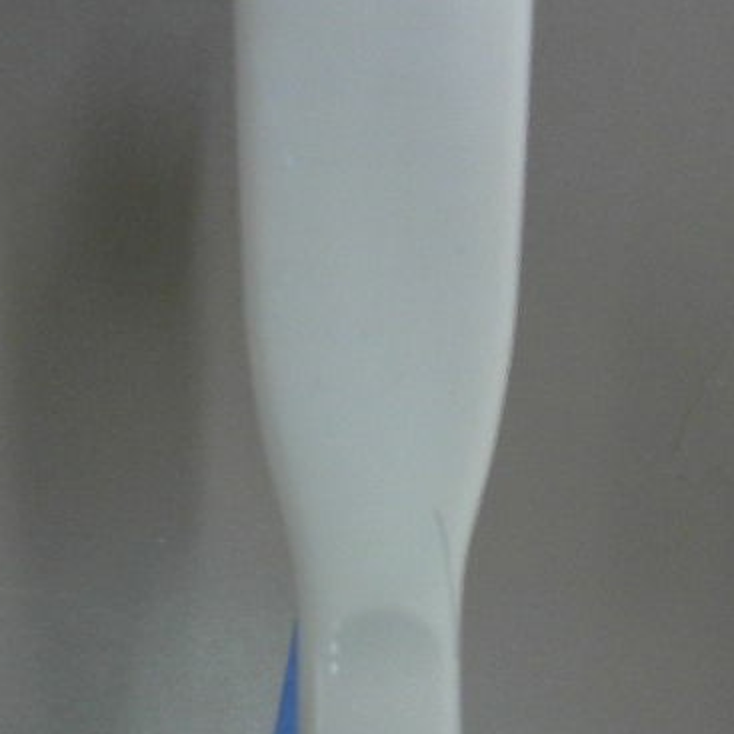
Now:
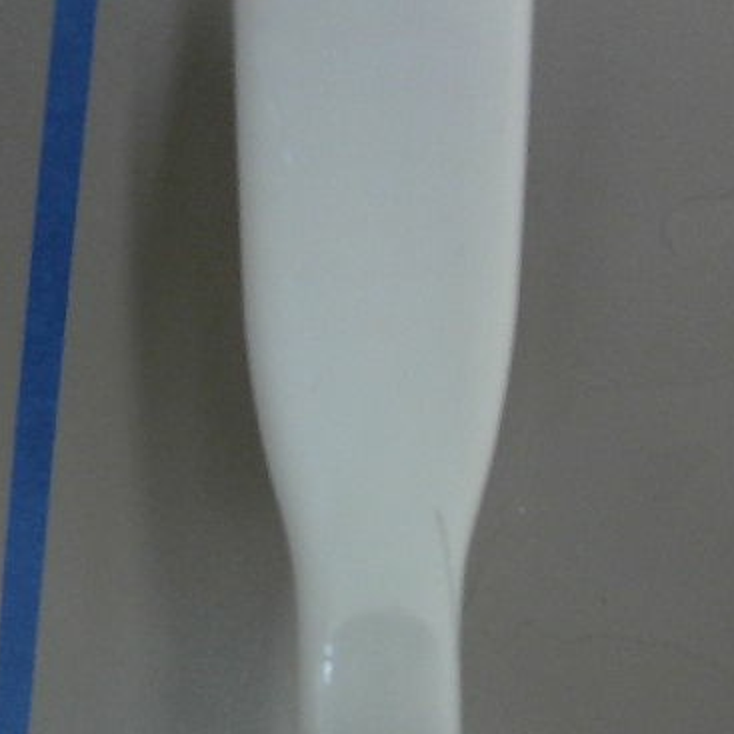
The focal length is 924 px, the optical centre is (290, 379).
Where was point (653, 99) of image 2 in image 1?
out of view
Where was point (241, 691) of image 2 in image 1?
[515, 518]
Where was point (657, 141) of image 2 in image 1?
out of view
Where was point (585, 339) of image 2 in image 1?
out of view
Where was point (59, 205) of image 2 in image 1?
hidden
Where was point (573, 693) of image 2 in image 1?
out of view
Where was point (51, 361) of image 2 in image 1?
hidden
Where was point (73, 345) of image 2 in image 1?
hidden
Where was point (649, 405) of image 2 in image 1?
out of view
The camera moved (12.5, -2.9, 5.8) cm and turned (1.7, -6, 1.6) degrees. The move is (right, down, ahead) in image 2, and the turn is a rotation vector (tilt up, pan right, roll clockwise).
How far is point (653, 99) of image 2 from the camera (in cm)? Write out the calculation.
In image 1: out of view, so can't triangulate
Estimated depth: about 23.1 cm
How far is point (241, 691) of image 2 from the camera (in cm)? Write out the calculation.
In image 1: (515, 518)
Lens distortion: small
Without the rotation = (515, 518) rotated by (-1.7, 6, -1.6) degrees = (626, 543)
Disparity in x = 626 - 241 = 385 px
Pixels from centre = 626 - 290 = 336 px
Depth = (focal length * move right - pixels from centre * move ahead) / disparity = (924 * 12.5 - 336 * 5.8) / 385 = (11550 - 1948.8) / 385 = 9601.2 / 385 = 24.9 cm
